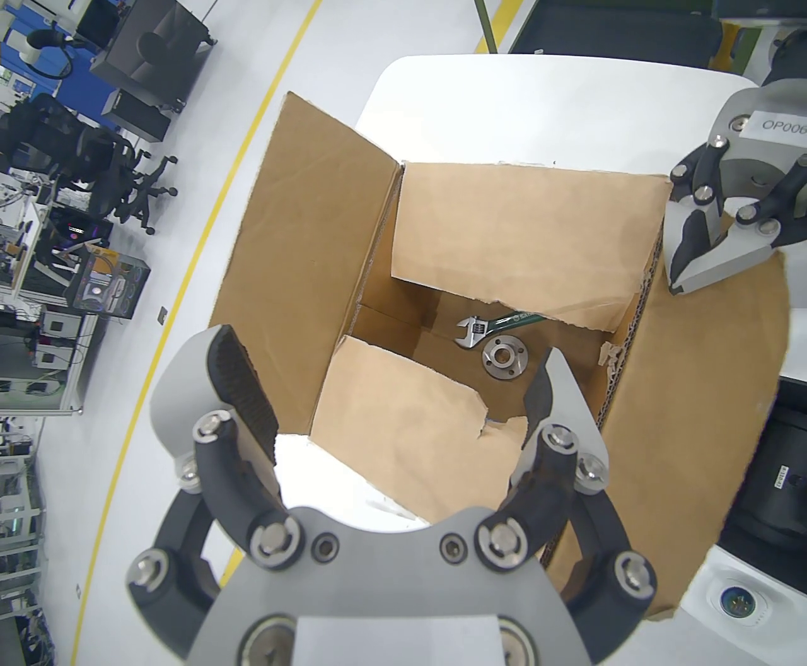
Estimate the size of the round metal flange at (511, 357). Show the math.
Real size: about 5.4 cm
Opposite edges: (482, 357), (528, 357)
Apparent size = 528 - 482 = 46 px
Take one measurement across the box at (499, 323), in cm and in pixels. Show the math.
Real size: about 30.7 cm
Opposite edges: (423, 516), (560, 171)
Apparent size = sqrt((560 - 423)^2 + (516 - 171)^2) = 371 px
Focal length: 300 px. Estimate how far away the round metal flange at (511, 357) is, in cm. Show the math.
Depth = focal length * real size / apparent size = 300 * 5.4 / 46 = 35.2 cm
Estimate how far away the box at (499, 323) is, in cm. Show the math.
Depth = focal length * real size / apparent size = 300 * 30.7 / 371 = 24.8 cm
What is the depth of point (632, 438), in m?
0.194
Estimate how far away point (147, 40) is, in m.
2.217
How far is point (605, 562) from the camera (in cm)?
6.6
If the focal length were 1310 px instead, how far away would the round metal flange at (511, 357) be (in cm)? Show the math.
Depth = focal length * real size / apparent size = 1310 * 5.4 / 46 = 153.8 cm
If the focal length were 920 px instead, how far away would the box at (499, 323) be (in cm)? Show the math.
Depth = focal length * real size / apparent size = 920 * 30.7 / 371 = 76.1 cm
